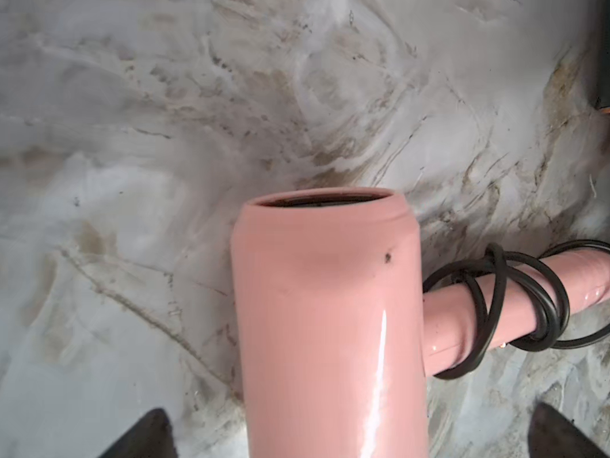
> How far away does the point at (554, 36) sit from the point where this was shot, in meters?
0.218 m
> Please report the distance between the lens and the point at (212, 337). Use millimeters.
189 mm
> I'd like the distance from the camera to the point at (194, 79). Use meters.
0.167 m
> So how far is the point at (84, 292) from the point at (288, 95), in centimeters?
11.4 cm
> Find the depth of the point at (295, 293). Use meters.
0.126 m
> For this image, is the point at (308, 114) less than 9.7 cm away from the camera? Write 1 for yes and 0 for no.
0
